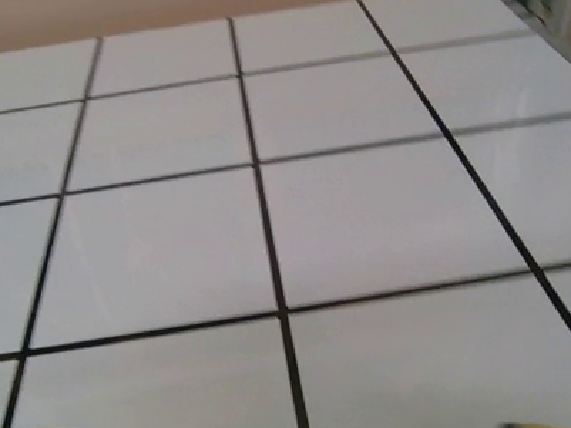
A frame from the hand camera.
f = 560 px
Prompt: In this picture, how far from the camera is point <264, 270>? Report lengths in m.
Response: approx. 0.232 m

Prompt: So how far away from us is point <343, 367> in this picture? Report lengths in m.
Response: approx. 0.193 m

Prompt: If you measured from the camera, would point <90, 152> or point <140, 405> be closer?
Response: point <140, 405>

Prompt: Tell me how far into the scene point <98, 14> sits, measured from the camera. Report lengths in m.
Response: approx. 0.441 m

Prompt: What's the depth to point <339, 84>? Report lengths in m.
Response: approx. 0.347 m

